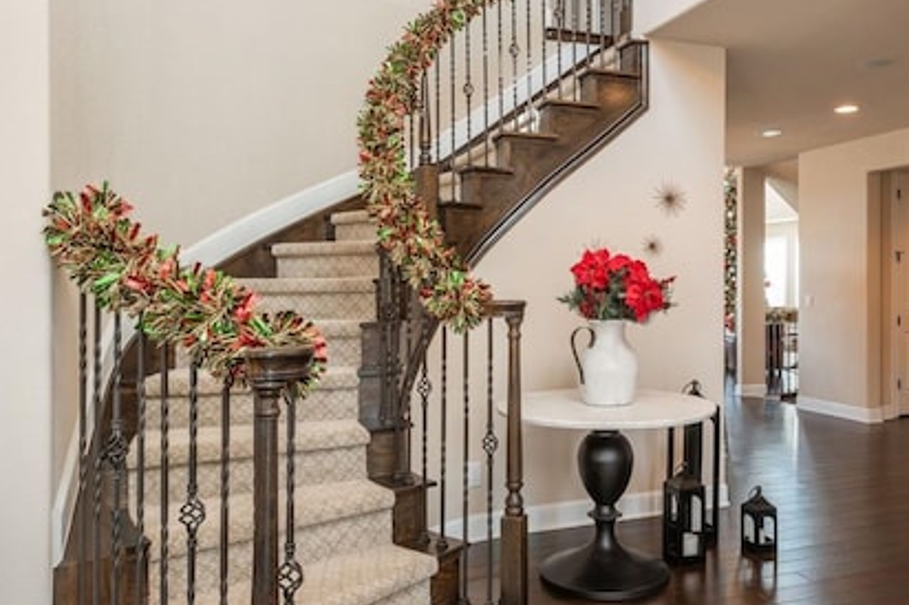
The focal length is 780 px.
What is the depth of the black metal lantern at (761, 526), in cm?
366.6
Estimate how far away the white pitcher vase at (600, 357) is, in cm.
331.4
